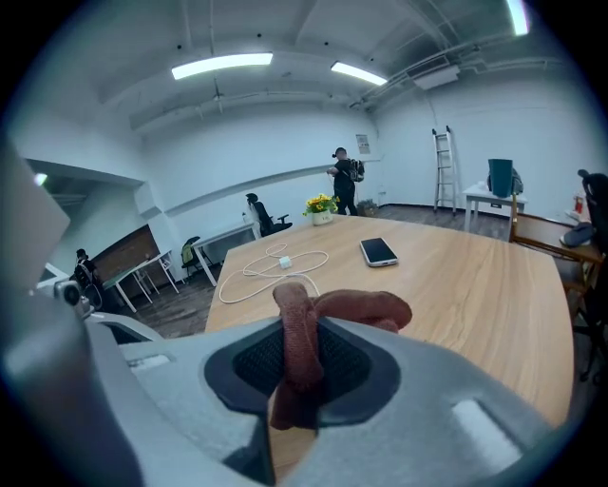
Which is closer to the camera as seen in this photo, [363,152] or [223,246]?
[223,246]

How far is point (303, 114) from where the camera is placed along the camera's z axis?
2502mm

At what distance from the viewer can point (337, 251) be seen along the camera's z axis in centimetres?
47.8

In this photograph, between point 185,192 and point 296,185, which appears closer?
point 185,192

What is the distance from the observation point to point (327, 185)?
124.95 inches

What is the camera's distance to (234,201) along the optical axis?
2.519m

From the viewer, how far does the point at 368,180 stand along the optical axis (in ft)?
11.778

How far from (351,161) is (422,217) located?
6.142 feet

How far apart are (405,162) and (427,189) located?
3.049 ft

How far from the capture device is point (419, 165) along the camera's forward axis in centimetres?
268.6

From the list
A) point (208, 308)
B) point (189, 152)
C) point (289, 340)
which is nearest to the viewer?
point (289, 340)

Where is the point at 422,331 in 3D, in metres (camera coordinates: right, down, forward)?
(0.170, 0.128, 0.155)

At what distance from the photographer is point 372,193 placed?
376.7 centimetres

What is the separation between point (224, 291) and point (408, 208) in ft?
13.885

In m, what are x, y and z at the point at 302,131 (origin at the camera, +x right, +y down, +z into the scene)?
(-0.063, -2.395, 2.611)

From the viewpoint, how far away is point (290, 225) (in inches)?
104.53

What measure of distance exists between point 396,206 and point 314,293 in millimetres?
4410

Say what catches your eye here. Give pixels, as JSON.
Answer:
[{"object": "cloth", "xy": [353, 308]}]
